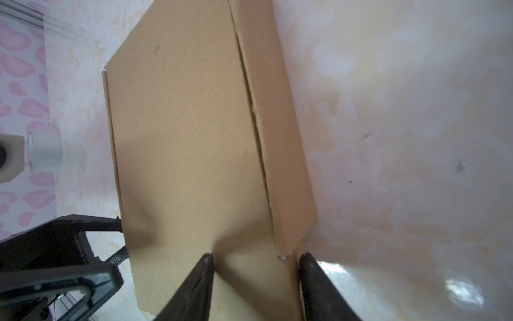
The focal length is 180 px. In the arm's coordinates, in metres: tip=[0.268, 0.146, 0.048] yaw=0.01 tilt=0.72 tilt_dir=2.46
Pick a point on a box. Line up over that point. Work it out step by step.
Box: at (189, 138)
Spot straight below the gripper: (253, 264)
Error right in the image: about -0.034 m
Error up in the image: about 0.061 m
Image right, in the arm's axes = (cos(yaw), sin(yaw)) = (cos(0.01), sin(0.01)) = (1.000, 0.010)
Image up, in the arm's axes = (-sin(yaw), cos(yaw)) = (-0.010, 1.000)
Move = error right * image right + error up * image up = -0.034 * (1.000, 0.010) + 0.061 * (-0.010, 1.000) = (-0.035, 0.061) m
Target = tip + move = (0.268, 0.146) + (-0.035, 0.061) = (0.233, 0.207) m
Length of the move = sqrt((-0.035)^2 + 0.061^2) = 0.070 m
Already lined up (within 0.02 m)? 0.070 >= 0.02, so no
